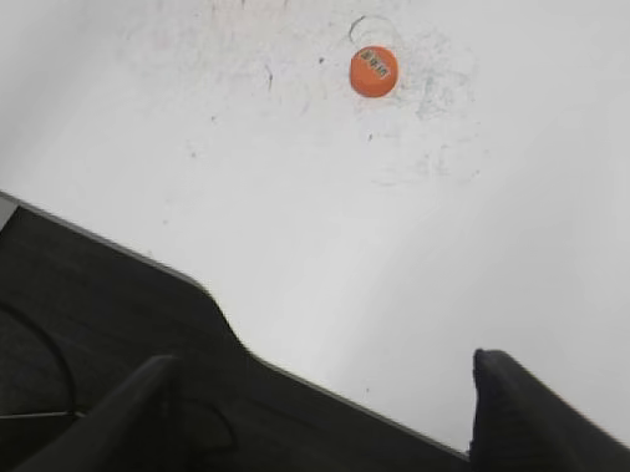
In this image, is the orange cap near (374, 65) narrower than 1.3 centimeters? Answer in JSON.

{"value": false}

